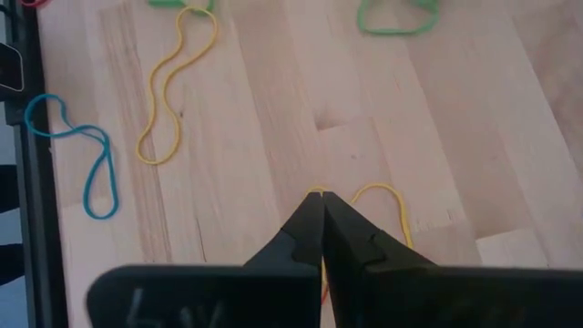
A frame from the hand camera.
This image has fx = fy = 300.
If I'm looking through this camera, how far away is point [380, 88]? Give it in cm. 25.2 cm.
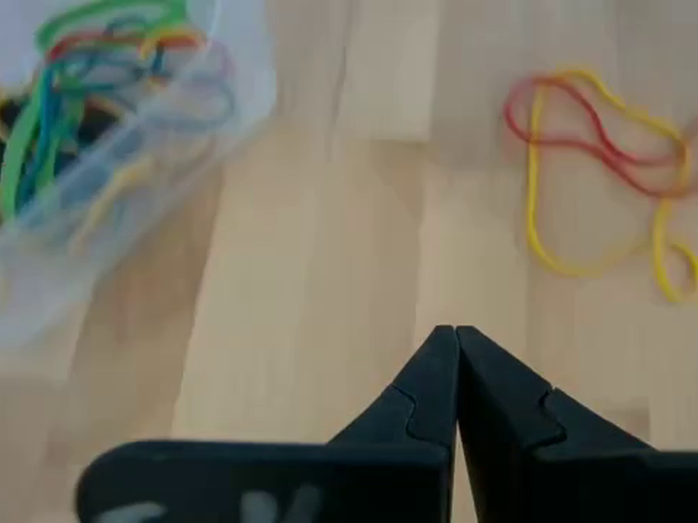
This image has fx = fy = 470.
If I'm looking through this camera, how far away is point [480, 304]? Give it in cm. 19.3 cm.
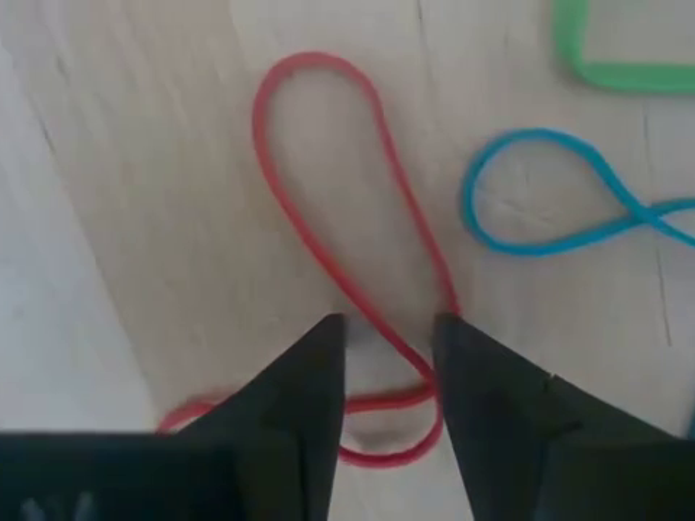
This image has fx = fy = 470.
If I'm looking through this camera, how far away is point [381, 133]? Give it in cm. 9.1 cm.
